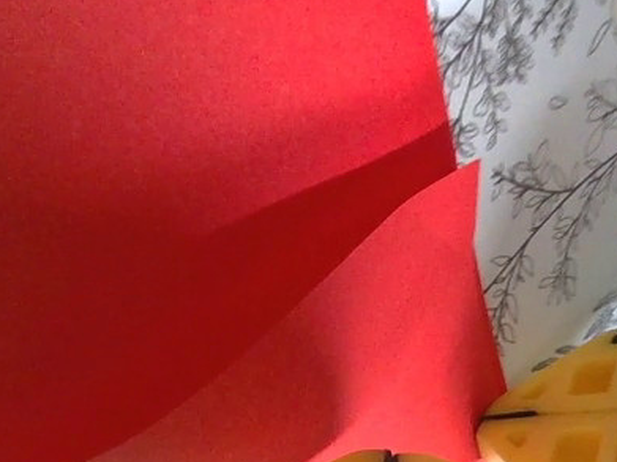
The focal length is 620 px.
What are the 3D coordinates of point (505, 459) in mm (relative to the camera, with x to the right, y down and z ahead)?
(41, 48, 123)

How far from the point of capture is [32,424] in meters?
0.09

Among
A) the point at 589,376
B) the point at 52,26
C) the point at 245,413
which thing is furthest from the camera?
the point at 589,376

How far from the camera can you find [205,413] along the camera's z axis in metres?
0.10

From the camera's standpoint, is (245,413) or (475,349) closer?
(245,413)

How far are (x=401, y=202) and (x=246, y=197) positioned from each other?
30 mm

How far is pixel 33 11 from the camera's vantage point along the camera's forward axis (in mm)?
74

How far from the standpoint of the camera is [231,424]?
3.98 inches

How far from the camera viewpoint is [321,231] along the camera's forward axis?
101 mm

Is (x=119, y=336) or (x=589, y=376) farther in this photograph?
(x=589, y=376)

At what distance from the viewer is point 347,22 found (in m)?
0.10

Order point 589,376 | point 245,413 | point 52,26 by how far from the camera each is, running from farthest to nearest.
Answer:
point 589,376, point 245,413, point 52,26

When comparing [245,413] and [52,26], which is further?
[245,413]

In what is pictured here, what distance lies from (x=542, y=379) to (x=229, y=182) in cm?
9.0

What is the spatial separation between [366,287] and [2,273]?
2.20 inches

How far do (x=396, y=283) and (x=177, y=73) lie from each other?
0.05 meters

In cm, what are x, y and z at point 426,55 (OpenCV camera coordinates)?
(2.0, -3.0, 10.5)

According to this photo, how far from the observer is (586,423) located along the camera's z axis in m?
0.12

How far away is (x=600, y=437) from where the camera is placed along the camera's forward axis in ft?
0.37

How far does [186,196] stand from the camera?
0.09 m

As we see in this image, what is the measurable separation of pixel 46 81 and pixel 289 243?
0.04 metres

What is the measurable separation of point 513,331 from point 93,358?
0.09 metres

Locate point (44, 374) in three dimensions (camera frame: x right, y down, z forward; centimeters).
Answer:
(-3.5, 1.9, 8.4)
